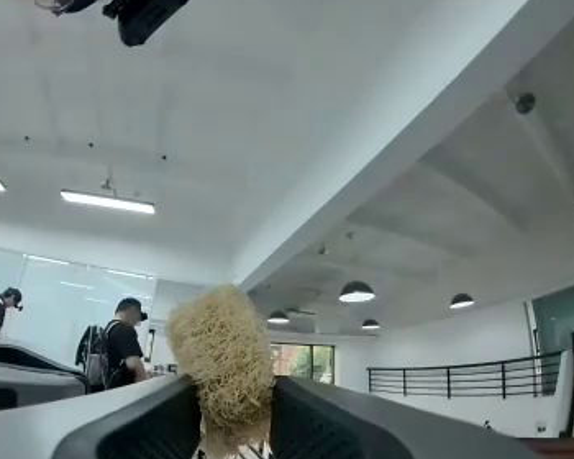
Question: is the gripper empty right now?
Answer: No, it's holding something.

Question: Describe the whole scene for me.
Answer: The camera looks up past two dark gripper fingers with a tan, fibrous block between them. Behind is a large white room with a sloping beam, a strip light and several dome-shaped pendant lamps. People in dark clothes and caps are at the left, and a black railing runs along the right.

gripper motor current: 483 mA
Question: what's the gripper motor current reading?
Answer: 483 mA

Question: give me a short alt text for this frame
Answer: Gripper holding a tan fibrous block in a white hall

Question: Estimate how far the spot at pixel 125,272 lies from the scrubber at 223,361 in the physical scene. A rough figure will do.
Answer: The distance is about 4.2 m.

